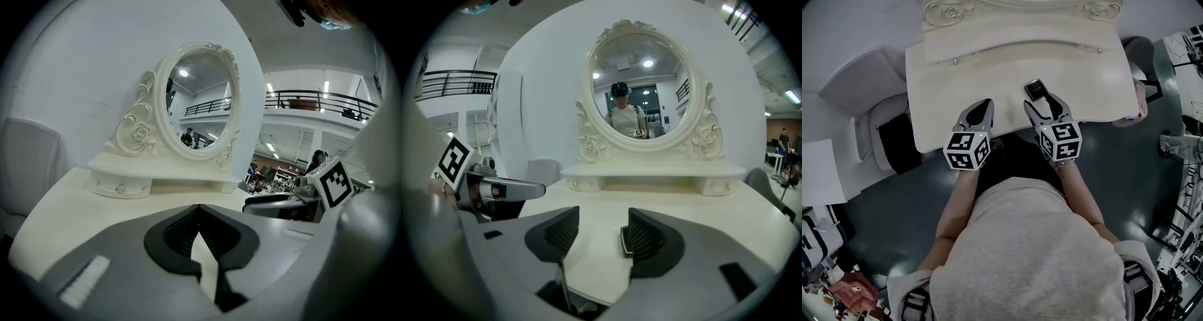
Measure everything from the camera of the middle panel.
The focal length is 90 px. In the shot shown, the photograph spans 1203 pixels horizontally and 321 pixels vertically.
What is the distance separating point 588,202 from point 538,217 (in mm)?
267

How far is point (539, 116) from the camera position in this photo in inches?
24.58

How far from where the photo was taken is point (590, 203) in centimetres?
31.2

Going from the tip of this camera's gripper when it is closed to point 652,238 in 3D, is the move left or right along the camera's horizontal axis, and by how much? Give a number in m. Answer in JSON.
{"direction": "right", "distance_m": 0.050}

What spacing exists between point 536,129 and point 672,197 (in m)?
0.96

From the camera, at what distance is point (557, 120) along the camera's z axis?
55.9 cm

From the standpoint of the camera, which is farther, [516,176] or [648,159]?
[516,176]

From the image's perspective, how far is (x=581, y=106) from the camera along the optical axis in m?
0.41

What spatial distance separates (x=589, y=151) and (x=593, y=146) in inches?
1.57

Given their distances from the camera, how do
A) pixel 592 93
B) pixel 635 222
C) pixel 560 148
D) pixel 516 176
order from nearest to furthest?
pixel 635 222 → pixel 592 93 → pixel 560 148 → pixel 516 176

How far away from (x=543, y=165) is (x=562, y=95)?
51.5 cm

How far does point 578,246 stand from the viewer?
15.9 cm

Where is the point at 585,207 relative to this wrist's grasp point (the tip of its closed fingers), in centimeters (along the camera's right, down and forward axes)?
(-5.2, 10.0, 18.2)

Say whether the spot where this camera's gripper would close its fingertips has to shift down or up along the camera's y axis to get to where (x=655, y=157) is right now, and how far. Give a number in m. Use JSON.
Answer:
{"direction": "up", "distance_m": 0.069}

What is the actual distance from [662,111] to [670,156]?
19.1 centimetres

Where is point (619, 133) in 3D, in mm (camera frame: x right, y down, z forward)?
(69, -117, 384)

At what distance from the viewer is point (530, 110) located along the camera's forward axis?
66.4 centimetres

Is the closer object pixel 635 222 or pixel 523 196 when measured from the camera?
pixel 635 222

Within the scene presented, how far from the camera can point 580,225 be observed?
0.713ft

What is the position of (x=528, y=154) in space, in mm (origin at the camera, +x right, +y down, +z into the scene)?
(-733, -71, 791)

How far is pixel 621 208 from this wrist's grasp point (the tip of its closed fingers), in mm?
195

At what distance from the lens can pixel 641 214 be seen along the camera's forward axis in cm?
8.9

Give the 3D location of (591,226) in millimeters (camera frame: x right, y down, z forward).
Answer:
(-28, 168, 213)

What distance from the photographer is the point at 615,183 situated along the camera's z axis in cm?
42.8

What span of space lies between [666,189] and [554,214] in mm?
374

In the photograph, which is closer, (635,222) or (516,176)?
(635,222)

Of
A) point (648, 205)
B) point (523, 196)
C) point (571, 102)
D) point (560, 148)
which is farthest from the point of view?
point (560, 148)
